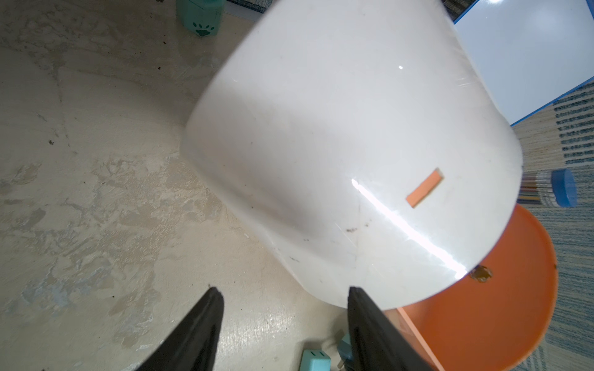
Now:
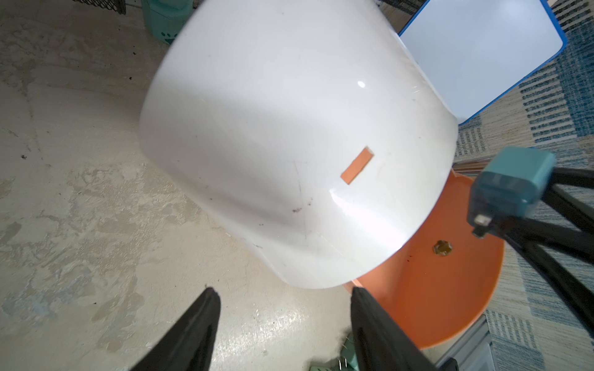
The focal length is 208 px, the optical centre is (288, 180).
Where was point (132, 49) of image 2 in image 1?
[163, 38]
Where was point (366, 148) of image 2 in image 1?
[436, 170]
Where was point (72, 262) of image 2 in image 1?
[93, 254]
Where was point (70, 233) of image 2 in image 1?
[92, 223]
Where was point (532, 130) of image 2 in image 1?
[563, 150]
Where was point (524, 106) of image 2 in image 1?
[557, 124]
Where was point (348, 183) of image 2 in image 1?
[413, 206]
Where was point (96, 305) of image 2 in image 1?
[114, 299]
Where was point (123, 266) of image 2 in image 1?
[142, 261]
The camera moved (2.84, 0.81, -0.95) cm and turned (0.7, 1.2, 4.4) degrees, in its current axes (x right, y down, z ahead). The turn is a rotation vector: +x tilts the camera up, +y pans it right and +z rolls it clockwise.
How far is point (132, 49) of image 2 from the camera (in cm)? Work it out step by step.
In image 1: (163, 38)
Lens distortion: small, but non-square pixels can throw off triangulation
Estimated depth ≈ 28.9 cm
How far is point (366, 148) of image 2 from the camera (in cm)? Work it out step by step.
In image 1: (436, 170)
Lens distortion: small
Corrected for the turn = (436, 170) rotated by (-0.7, -1.2, -4.4) degrees = (428, 162)
Disparity in x = 428 - 366 = 62 px
Pixels from centre = 428 - 288 = 140 px
Depth = (focal length * move right - pixels from centre * move ahead) / disparity = (208 * 2.84 - 140 * (-0.95)) / 62 = (590.72 - (-133)) / 62 = 723.72 / 62 = 11.7 cm
